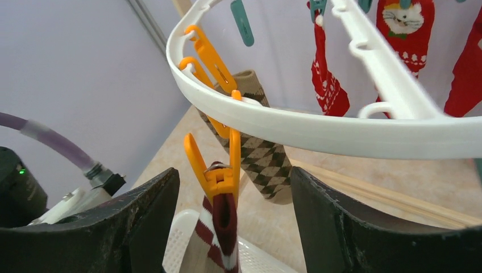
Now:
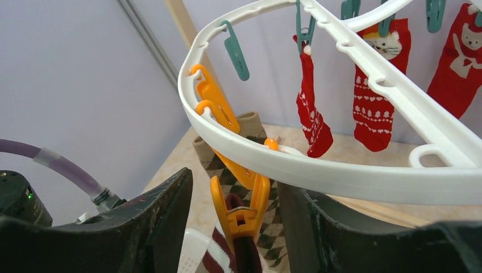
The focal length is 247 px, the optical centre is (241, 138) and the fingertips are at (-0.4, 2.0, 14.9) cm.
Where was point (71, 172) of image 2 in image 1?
[62, 146]
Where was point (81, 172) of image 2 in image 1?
[72, 146]
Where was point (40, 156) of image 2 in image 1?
[26, 128]
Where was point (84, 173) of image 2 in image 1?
[75, 147]
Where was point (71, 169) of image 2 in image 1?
[61, 142]
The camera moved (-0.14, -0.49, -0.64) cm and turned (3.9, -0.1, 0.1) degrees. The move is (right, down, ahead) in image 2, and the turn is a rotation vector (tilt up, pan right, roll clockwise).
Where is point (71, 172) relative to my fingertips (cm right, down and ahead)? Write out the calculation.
Same point in image 1: (62, 146)
Lens distortion: small
Without the rotation = (62, 146) rotated by (-3.9, 0.1, -0.1) degrees = (62, 163)
Parallax in x = 62 - 71 = -9 px, too small to triangulate
Depth ~ 15.1 cm
Right of the camera = (x - centre x) * depth / focal length = (71 - 241) * 15.1 / 247 = -10.4 cm
Down from the camera = (y - centre y) * depth / focal length = (172 - 138) * 15.1 / 247 = 2.1 cm
Offset = (right, down, depth) - fingertips = (-10.4, 2.1, 15.1) - (-0.4, 2.0, 14.9) = (-10.0, 0.1, 0.2) cm
Between the fingers? no
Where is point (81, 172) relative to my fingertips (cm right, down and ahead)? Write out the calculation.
Same point in image 1: (72, 146)
Lens distortion: small
Without the rotation = (72, 146) rotated by (-3.9, 0.1, -0.1) degrees = (72, 163)
Parallax in x = 72 - 81 = -9 px, too small to triangulate
Depth ~ 15.5 cm
Right of the camera ~ -10.2 cm
Down from the camera ~ 2.2 cm
Offset = (right, down, depth) - fingertips = (-10.2, 2.2, 15.5) - (-0.4, 2.0, 14.9) = (-9.8, 0.2, 0.6) cm
Between the fingers? no
